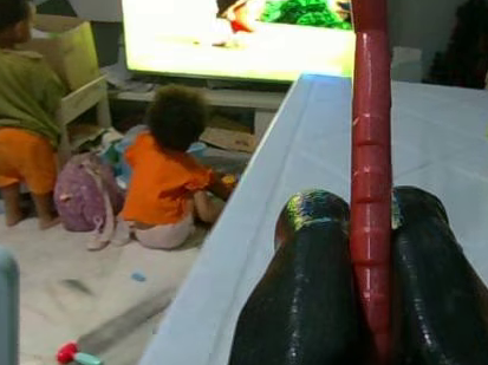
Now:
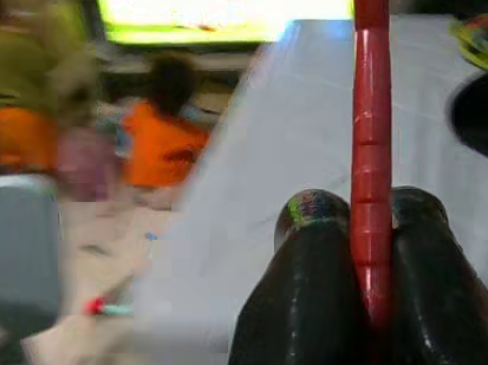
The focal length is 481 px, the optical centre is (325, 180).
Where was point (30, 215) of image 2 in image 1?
out of view
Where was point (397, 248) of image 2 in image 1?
on the gripper
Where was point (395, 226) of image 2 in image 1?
on the gripper
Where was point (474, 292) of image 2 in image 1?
on the gripper
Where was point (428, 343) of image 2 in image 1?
on the gripper
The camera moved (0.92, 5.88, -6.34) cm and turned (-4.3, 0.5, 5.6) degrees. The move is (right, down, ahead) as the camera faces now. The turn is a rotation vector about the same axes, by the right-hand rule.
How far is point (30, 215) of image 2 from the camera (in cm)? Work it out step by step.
Match in image 1: out of view, so can't triangulate
Estimated depth ≈ 48.6 cm
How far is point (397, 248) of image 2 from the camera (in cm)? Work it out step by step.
Match in image 1: it moves with the camera, so can't triangulate
Estimated depth ≈ 7.2 cm
